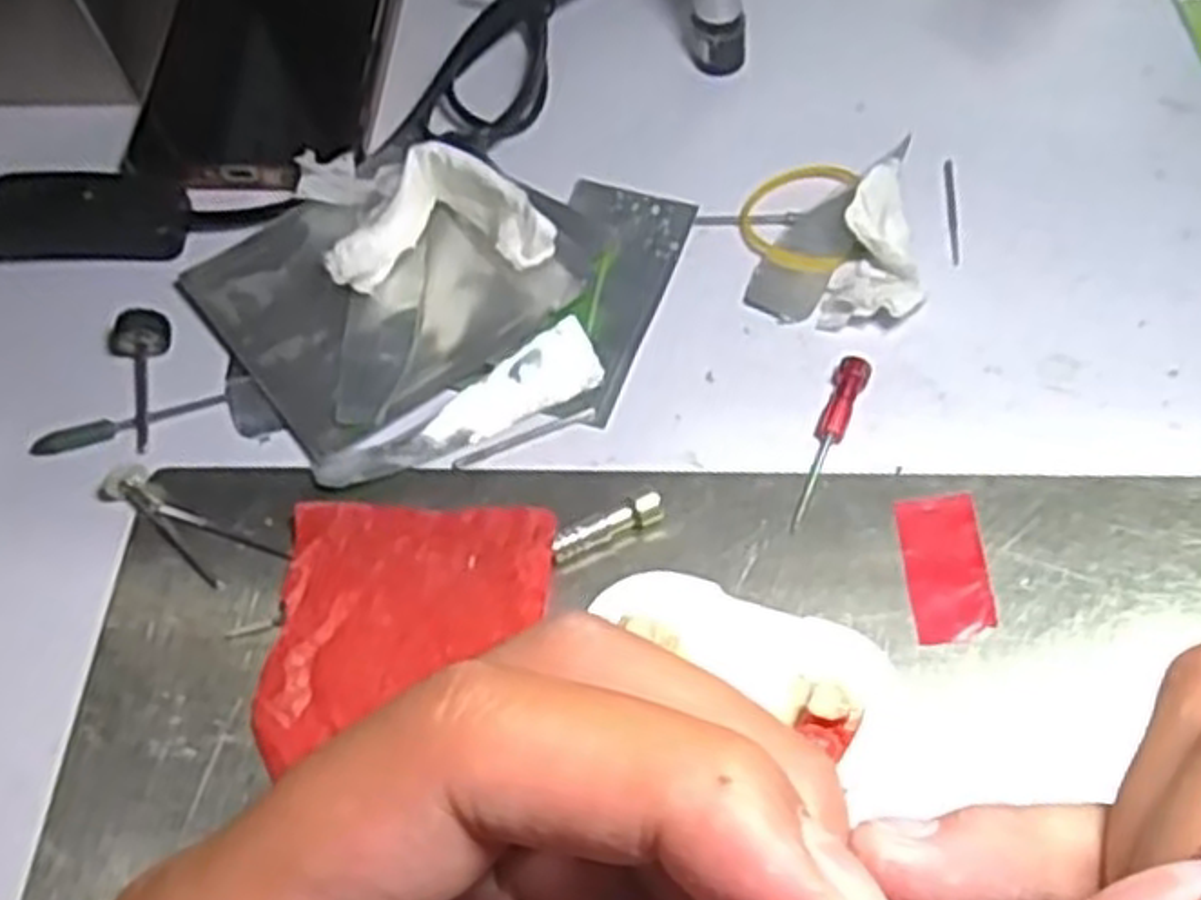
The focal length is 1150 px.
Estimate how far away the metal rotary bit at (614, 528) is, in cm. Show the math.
Edges: (552, 555), (662, 504)
True span parallel to the image plane ≈ 3.4 cm
Span in pixels = √((662 - 552)² + (555 - 504)²) = 121 px
Depth = focal length · true span / span in pixels = 1150 · 3.4 / 121 = 32.3 cm
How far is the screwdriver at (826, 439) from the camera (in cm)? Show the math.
Edges: (865, 358), (791, 529)
True span parallel to the image plane ≈ 5.3 cm
Span in pixels = √((865 - 791)² + (529 - 358)²) = 186 px
Depth = focal length · true span / span in pixels = 1150 · 5.3 / 186 = 32.8 cm
